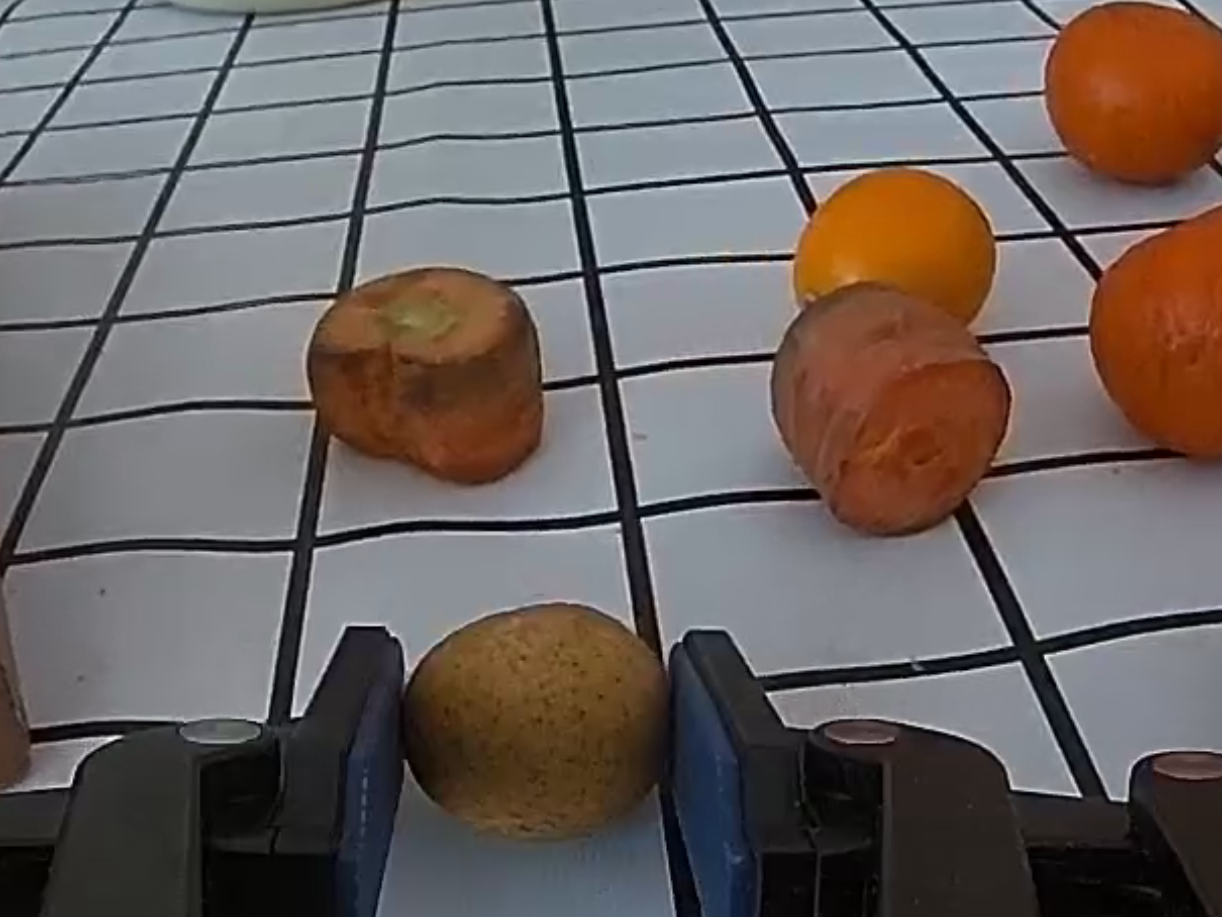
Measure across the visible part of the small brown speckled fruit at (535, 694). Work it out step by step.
Actual size ≈ 2.3 cm
Opposite edges: (535, 604), (535, 841)
Size in the image = 841 − 604 = 237 px
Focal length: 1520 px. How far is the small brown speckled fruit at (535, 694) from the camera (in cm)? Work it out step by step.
Depth = focal length × actual size / size in the image = 1520 × 2.3 / 237 = 14.8 cm
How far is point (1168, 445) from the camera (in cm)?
20.9
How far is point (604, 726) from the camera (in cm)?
13.9
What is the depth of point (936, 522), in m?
0.205
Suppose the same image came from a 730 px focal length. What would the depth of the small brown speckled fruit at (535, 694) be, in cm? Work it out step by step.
Depth = focal length × actual size / size in the image = 730 × 2.3 / 237 = 7.1 cm
